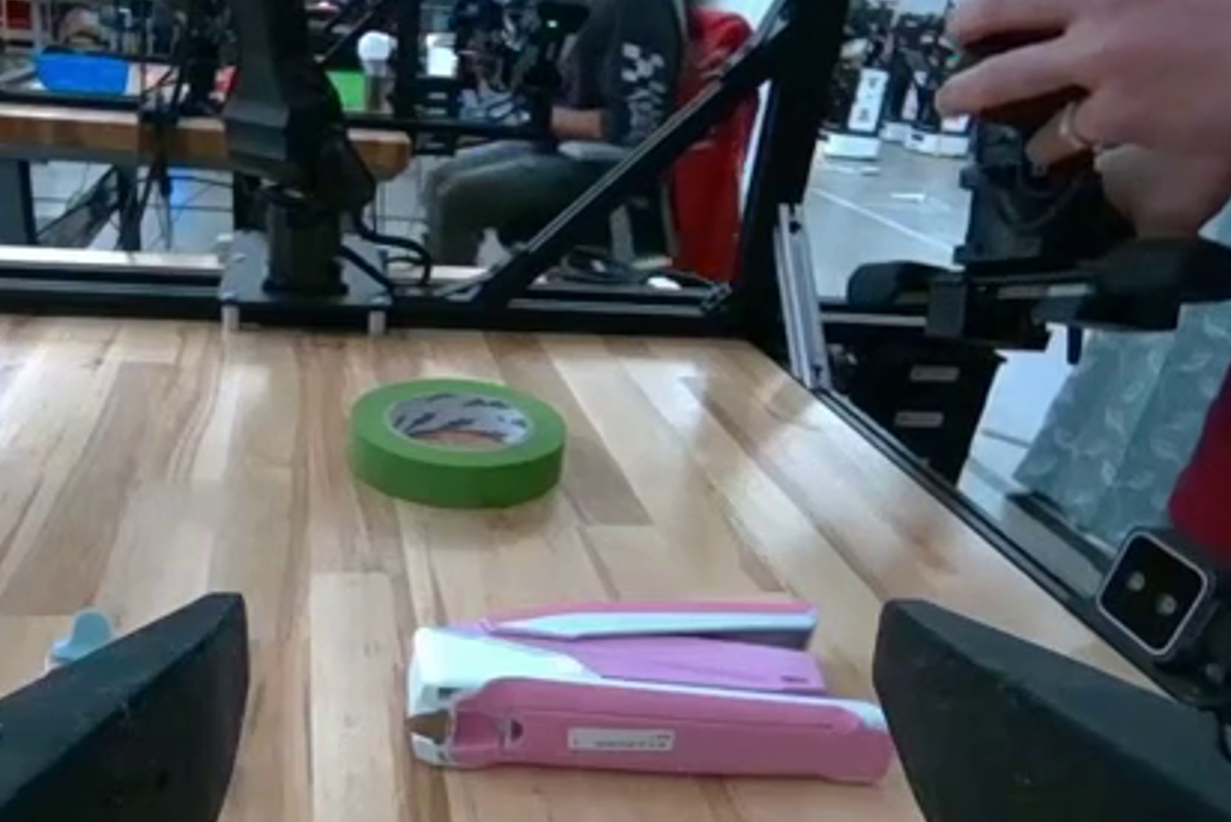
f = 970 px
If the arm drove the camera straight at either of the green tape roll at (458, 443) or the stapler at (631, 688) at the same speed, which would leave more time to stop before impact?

The green tape roll

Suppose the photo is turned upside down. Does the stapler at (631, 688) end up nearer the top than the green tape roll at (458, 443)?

Yes

